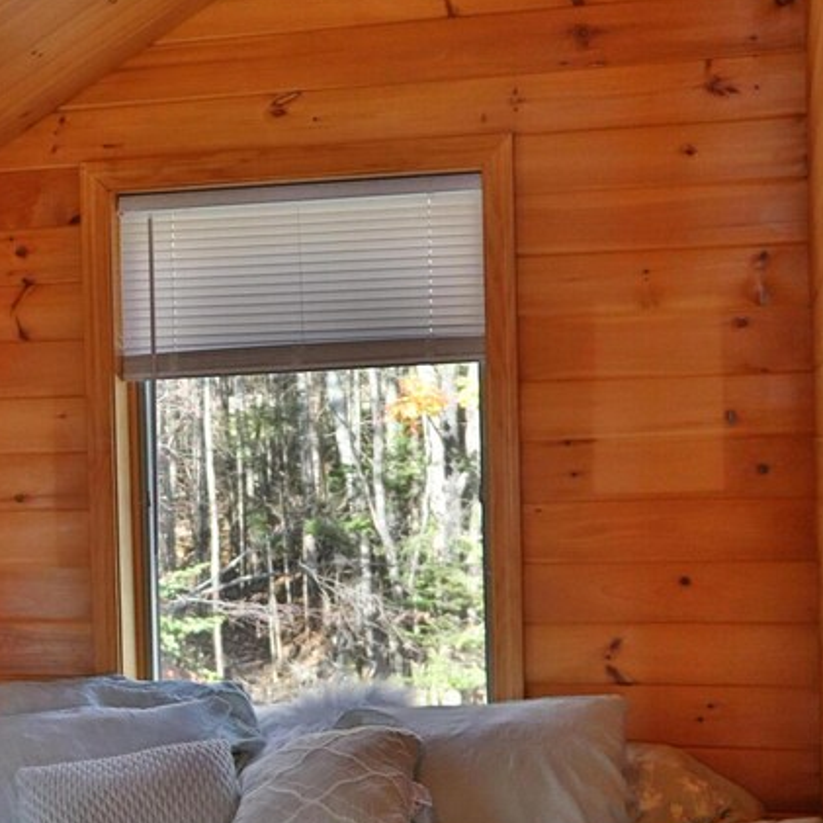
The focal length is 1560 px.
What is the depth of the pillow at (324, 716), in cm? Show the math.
Edges: (257, 732), (403, 690)
Actual span ≈ 33.9 cm
Apparent span = √((403 - 257)² + (732 - 690)²) = 152 px
Depth = focal length × actual span / apparent span = 1560 × 33.9 / 152 = 347.9 cm
